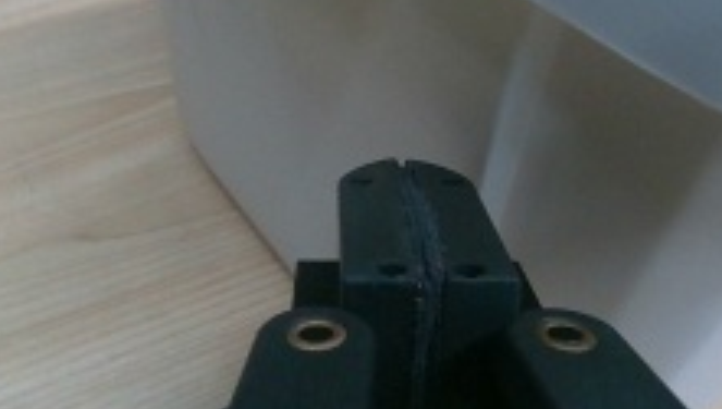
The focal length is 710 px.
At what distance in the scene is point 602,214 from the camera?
0.086 meters

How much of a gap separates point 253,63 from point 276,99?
0.036 ft

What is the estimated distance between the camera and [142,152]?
220mm

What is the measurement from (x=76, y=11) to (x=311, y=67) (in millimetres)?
179

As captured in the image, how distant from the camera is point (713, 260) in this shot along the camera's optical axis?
3.21 inches

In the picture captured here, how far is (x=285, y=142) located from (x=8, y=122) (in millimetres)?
114

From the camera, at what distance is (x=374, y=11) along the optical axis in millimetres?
102

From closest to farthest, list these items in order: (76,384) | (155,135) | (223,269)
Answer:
(76,384) < (223,269) < (155,135)

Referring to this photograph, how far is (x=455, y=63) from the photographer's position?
0.093 metres

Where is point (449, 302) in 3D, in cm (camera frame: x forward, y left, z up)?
(7.7, -0.9, -1.1)

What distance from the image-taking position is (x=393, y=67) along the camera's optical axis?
0.104m

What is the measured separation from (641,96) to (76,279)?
15.4 cm

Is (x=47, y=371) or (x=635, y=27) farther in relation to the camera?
(x=47, y=371)

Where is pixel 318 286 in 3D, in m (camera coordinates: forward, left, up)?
(0.089, 0.005, -0.010)

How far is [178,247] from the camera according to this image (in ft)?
0.640

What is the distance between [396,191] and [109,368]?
0.342ft

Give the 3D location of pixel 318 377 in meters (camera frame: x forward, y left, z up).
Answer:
(0.066, 0.004, -0.016)

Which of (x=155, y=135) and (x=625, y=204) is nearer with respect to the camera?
(x=625, y=204)

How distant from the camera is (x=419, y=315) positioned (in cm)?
7.9

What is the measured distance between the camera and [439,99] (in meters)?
0.098

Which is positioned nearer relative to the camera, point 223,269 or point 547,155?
point 547,155

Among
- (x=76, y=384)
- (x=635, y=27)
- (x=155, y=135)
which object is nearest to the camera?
(x=635, y=27)
